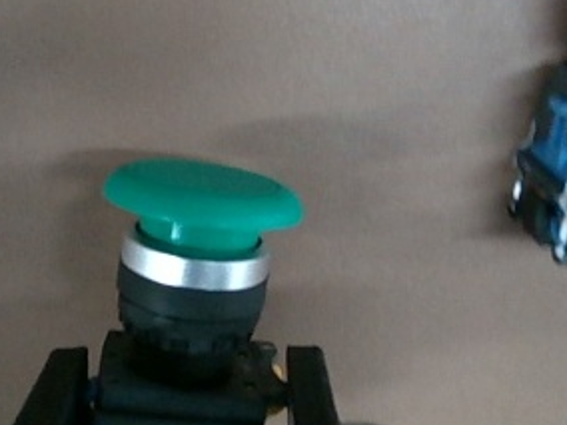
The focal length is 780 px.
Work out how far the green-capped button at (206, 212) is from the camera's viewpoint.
145mm

